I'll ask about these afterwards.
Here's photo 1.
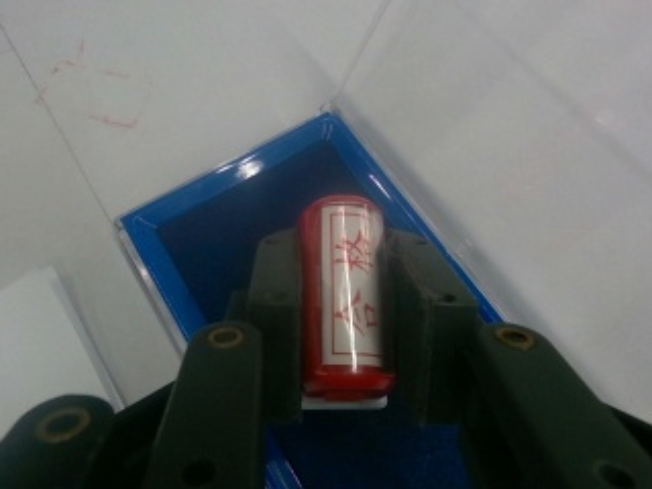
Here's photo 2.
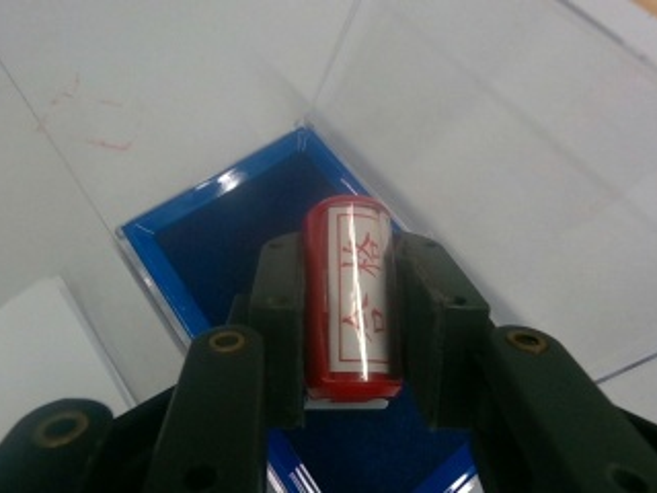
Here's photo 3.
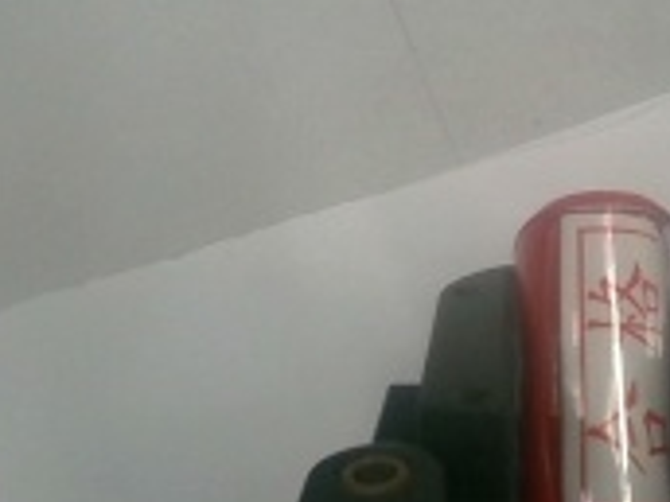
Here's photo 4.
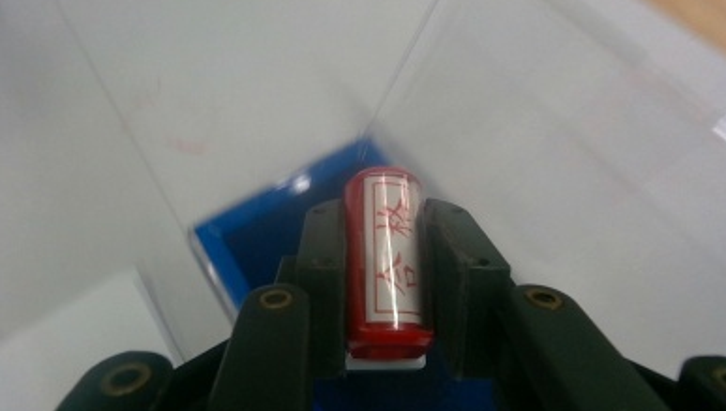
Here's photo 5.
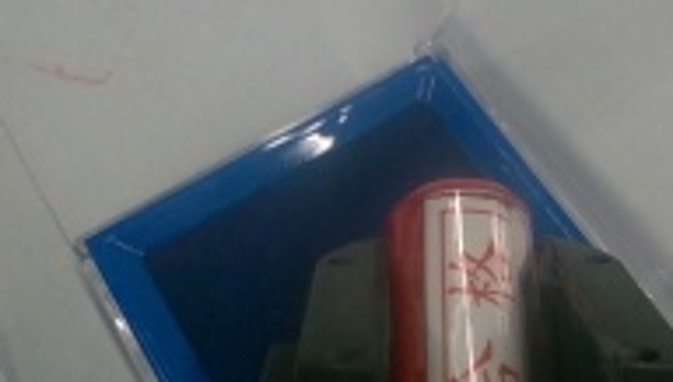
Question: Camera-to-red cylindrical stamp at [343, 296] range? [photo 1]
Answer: It's roughly 9.0 cm from the lens.

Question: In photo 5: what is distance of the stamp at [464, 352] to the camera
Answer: It's 8.6 cm away.

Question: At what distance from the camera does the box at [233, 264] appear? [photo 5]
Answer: Roughly 14.7 cm from the viewpoint.

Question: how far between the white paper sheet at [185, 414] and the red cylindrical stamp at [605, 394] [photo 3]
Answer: Somewhere around 7.5 cm.

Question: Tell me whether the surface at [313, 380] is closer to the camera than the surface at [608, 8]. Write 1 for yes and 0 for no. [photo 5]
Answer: 1

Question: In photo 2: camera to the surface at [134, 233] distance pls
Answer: It's 15.5 cm away.

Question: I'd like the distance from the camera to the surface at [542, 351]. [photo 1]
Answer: Around 6.9 cm.

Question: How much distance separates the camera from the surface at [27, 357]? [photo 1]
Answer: 13.3 cm or so.

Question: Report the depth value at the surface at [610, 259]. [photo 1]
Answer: 16.6 cm, roughly.

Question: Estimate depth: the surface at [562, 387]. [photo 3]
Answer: The camera is 8.7 cm from the surface at [562, 387].

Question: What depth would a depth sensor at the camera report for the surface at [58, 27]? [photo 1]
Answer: The depth is 18.5 cm.

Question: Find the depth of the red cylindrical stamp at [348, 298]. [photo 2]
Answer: About 9.0 cm from the camera.

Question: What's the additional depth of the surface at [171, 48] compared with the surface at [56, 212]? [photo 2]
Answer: Roughly 4.2 cm.

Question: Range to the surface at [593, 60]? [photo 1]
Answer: It's 20.2 cm away.

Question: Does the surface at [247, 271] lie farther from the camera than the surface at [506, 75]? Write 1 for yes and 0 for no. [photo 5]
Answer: 0

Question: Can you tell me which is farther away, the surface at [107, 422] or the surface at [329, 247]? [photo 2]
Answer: The surface at [329, 247], I'd say.

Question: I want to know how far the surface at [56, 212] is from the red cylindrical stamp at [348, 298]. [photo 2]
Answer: Around 14.3 cm.

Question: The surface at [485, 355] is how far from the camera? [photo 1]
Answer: I'd estimate 6.8 cm.

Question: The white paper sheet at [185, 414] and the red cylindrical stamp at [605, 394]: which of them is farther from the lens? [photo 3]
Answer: The white paper sheet is further away.

